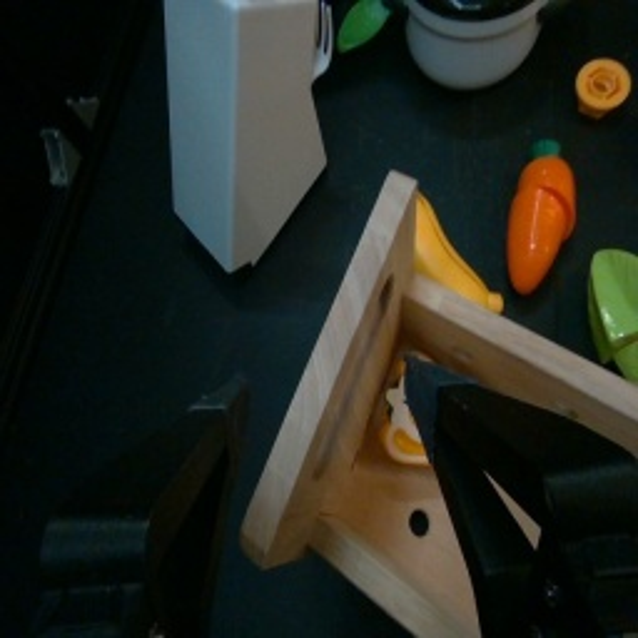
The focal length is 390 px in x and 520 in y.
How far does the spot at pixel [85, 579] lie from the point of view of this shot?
Roughly 6.8 cm
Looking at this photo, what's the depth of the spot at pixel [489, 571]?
Roughly 10.0 cm
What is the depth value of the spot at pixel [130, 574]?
Roughly 6.8 cm
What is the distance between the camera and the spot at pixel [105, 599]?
Roughly 6.8 cm
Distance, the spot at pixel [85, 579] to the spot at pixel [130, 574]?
Roughly 0.8 cm
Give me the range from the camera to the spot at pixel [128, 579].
Roughly 6.8 cm
